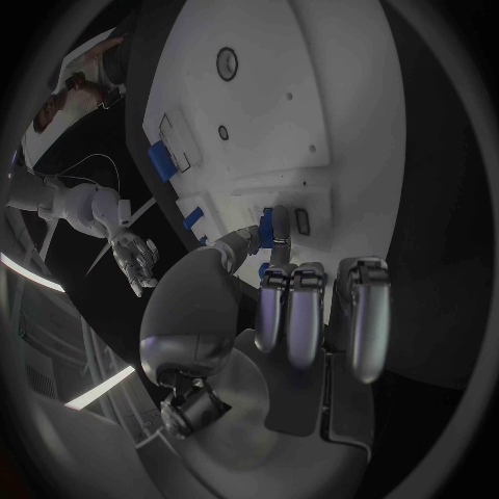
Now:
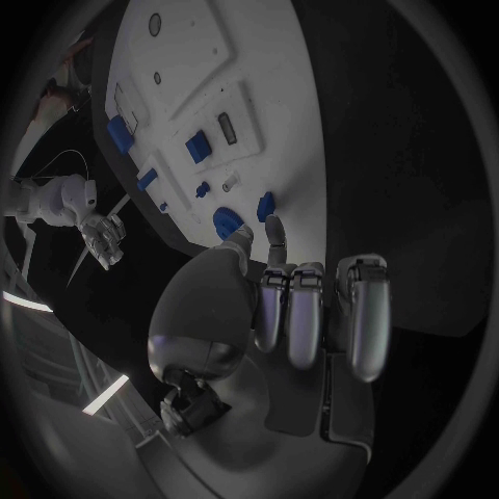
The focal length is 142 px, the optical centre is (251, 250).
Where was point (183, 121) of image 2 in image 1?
[247, 184]
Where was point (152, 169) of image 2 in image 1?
[198, 208]
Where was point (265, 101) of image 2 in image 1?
[345, 213]
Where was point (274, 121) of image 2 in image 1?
[348, 231]
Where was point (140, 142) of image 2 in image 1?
[187, 179]
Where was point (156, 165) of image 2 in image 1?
[203, 206]
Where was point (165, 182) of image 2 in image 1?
[211, 223]
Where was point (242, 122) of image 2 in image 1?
[320, 225]
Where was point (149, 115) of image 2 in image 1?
[202, 159]
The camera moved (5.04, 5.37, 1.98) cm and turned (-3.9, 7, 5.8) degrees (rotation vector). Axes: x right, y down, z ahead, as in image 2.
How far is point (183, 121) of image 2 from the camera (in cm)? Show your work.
In image 1: (247, 184)
Lens distortion: too large to triangulate
Depth: about 13.0 cm
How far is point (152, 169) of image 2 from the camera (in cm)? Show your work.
In image 1: (198, 208)
Lens distortion: too large to triangulate
Depth: about 20.7 cm
